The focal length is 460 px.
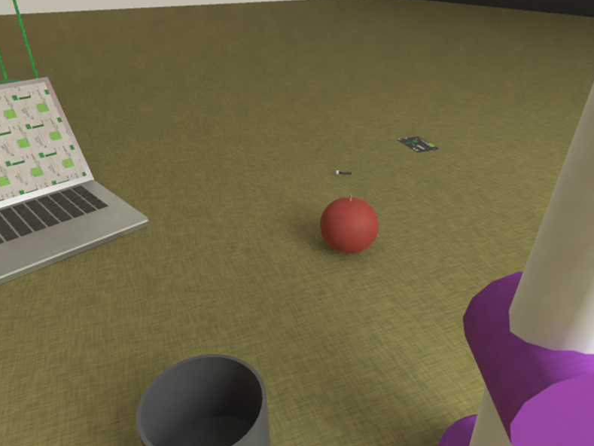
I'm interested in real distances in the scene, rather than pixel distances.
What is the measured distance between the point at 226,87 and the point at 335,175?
2.550 ft

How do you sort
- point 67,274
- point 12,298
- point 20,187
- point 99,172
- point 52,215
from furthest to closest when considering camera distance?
point 99,172 > point 20,187 > point 52,215 > point 67,274 > point 12,298

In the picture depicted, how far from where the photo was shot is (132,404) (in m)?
0.416

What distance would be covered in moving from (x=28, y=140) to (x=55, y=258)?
0.282 metres

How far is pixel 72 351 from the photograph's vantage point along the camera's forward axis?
47.5 cm

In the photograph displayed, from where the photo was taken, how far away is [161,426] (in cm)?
36.0

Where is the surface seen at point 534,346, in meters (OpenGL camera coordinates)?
(0.125, -0.065, -0.238)

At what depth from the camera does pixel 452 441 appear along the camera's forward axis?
33.9 cm

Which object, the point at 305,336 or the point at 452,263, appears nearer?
the point at 305,336

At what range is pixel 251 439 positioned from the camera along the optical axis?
304 mm

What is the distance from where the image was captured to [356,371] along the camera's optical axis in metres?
0.444

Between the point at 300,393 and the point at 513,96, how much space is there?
1193mm

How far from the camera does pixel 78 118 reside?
47.36 inches

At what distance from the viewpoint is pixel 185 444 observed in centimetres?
37.6

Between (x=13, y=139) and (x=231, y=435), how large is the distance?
0.650 m

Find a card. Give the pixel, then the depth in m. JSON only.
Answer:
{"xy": [418, 144], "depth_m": 0.982}

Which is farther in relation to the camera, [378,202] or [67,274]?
[378,202]

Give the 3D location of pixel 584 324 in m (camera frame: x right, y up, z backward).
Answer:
(0.138, -0.049, -0.219)
